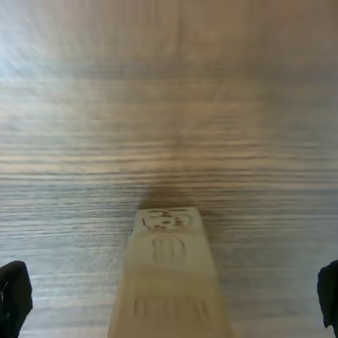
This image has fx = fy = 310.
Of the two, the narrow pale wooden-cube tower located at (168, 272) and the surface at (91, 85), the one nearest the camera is the narrow pale wooden-cube tower located at (168, 272).
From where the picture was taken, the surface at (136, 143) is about 5.8 in away.
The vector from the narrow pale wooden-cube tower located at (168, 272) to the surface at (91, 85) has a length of 3.5 in.
